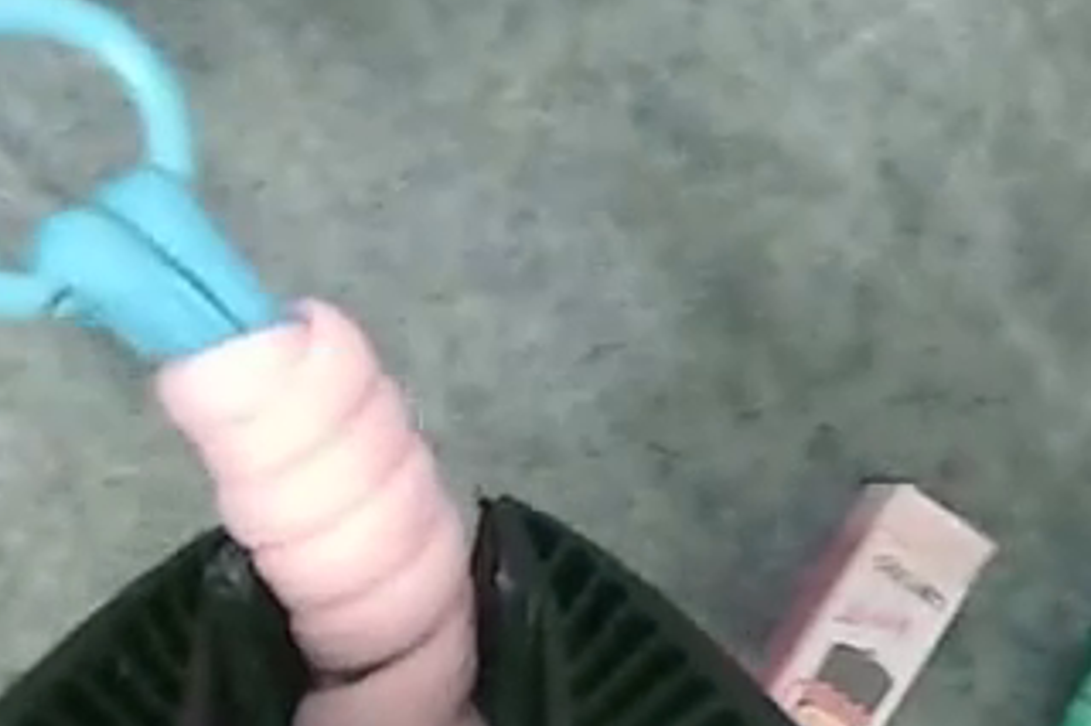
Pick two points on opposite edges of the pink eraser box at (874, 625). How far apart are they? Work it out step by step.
True span ~ 2.0 cm
Opposite edges: (807, 582), (930, 661)
Span in the image = sqrt((930 - 807)**2 + (661 - 582)**2) = 146 px
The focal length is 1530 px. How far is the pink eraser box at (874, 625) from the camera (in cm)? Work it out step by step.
Distance = focal length * true span / span in the image = 1530 * 2.0 / 146 = 21.0 cm
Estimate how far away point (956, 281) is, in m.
0.227
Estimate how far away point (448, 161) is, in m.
0.213
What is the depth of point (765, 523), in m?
0.223
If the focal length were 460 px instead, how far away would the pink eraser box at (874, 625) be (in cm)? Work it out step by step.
Distance = focal length * true span / span in the image = 460 * 2.0 / 146 = 6.3 cm
